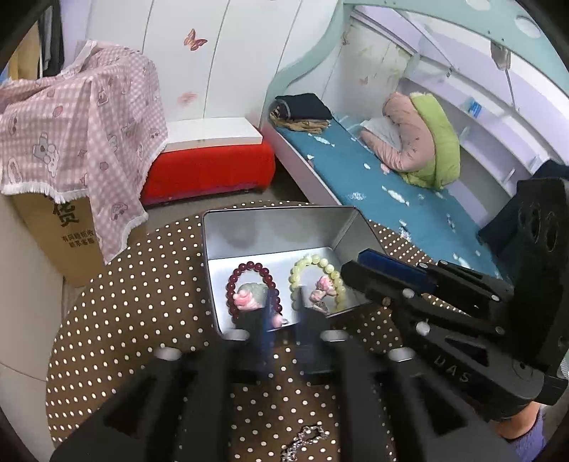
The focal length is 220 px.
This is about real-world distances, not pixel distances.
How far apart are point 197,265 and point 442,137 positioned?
147.3 centimetres

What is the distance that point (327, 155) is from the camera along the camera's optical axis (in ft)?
3.47

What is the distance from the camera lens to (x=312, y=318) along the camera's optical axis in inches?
3.85

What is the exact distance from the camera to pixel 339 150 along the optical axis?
3.743ft

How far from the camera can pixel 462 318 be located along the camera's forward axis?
0.08 metres

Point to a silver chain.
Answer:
(306, 441)

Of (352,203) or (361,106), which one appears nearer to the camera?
(352,203)

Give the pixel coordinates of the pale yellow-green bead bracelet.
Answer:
(317, 281)

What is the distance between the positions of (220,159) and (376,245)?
102.6 centimetres

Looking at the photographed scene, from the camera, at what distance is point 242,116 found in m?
1.24

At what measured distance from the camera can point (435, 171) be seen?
108.8cm

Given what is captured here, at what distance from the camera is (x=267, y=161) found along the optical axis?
46.88 inches

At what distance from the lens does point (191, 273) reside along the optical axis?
190 mm

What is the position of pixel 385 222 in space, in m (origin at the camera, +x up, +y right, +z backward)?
(0.065, 0.401, -0.824)

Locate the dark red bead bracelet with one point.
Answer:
[254, 290]

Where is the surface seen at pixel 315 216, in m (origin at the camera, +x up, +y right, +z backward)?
(0.019, 0.026, -0.196)

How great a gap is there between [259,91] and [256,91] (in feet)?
0.07

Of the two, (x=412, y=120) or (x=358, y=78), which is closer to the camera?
(x=412, y=120)

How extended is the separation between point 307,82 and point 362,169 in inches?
28.76

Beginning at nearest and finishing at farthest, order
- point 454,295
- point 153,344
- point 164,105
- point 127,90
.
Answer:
point 454,295
point 153,344
point 127,90
point 164,105
